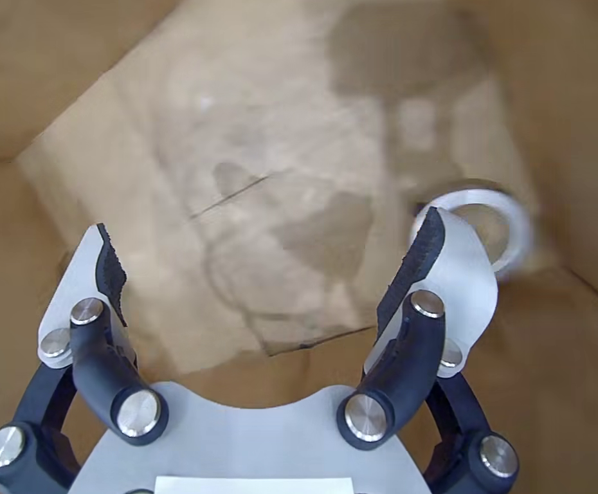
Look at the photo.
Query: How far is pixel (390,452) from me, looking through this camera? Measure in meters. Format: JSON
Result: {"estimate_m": 0.078}
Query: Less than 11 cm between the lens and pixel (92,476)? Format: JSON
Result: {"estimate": true}
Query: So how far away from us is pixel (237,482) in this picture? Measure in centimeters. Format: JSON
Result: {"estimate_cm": 7.1}
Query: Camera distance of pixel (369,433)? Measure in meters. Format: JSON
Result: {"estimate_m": 0.074}
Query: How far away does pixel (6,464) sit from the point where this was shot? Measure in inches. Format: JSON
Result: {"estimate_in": 2.6}
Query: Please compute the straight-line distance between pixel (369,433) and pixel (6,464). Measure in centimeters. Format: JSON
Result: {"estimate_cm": 8.5}
